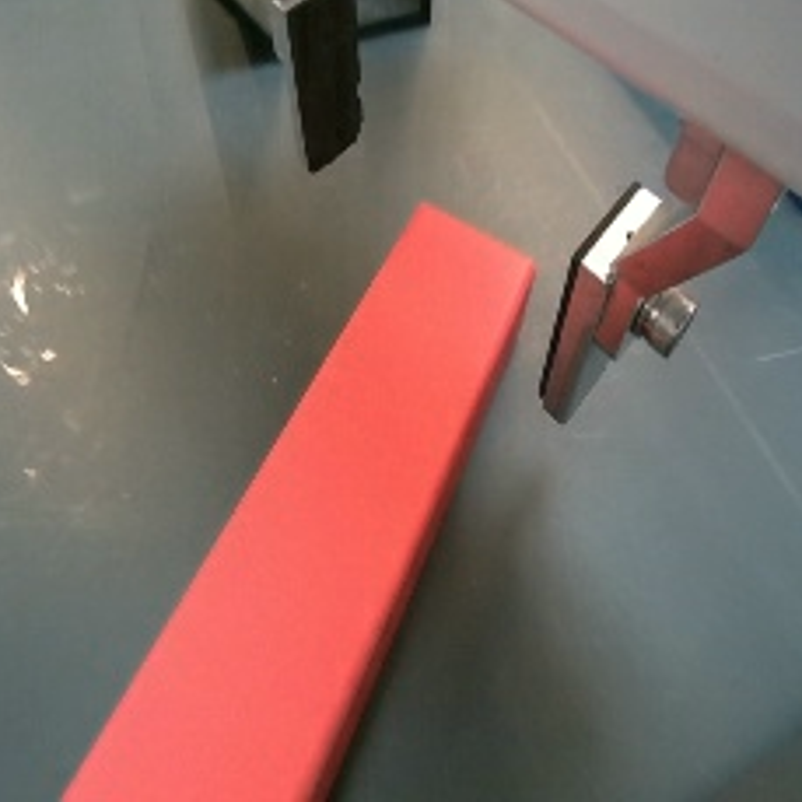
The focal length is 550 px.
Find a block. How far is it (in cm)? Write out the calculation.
Pixel: (260, 677)
Opposite edges: (245, 498), (407, 595)
Span in pixels = sqrt((407 - 245)^2 + (595 - 498)^2) = 189 px
True span ≈ 4.1 cm
Distance from the camera = focal length * true span / span in pixels = 550 * 4.1 / 189 = 11.9 cm
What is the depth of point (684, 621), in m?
0.14
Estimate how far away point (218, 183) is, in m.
0.21
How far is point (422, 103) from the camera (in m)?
0.24
